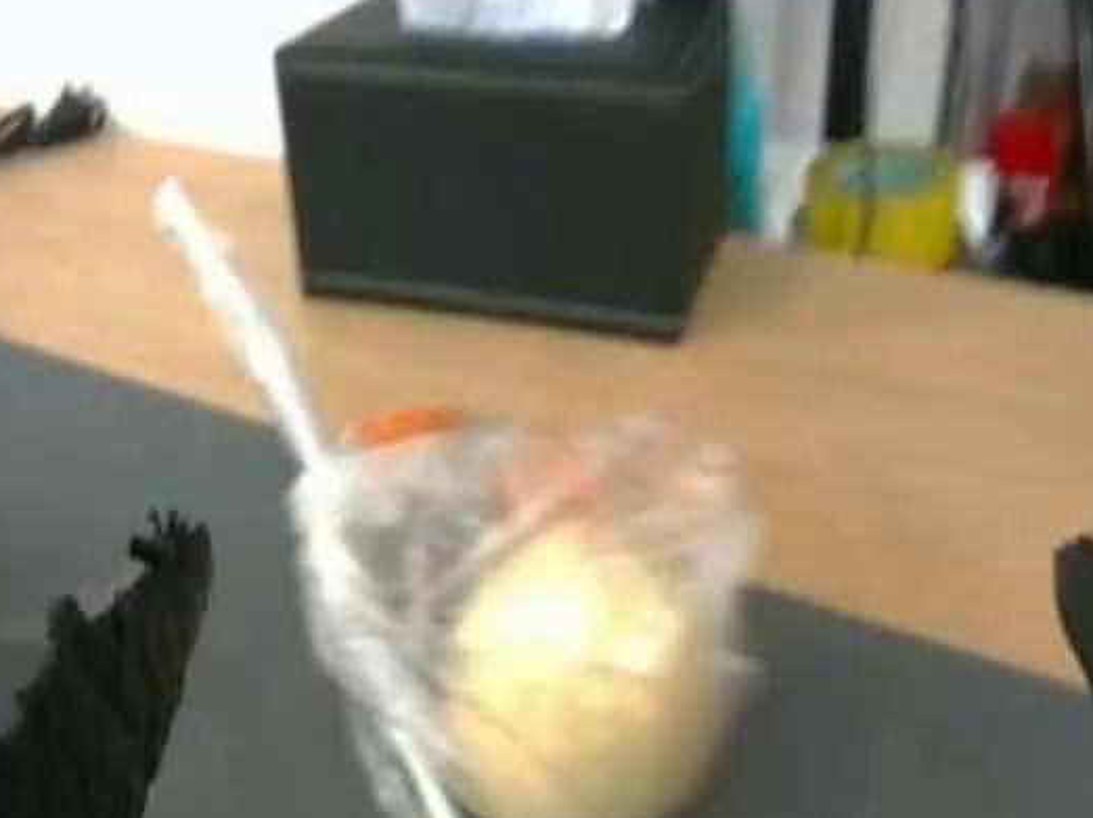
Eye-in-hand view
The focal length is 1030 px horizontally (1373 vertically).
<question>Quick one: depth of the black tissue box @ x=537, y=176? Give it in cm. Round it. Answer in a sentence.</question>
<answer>The range from the camera to the black tissue box @ x=537, y=176 is 47 centimetres.</answer>
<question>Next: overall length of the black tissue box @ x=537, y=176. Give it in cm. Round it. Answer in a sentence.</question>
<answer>The maximum extent of the black tissue box @ x=537, y=176 is roughly 22 centimetres.</answer>
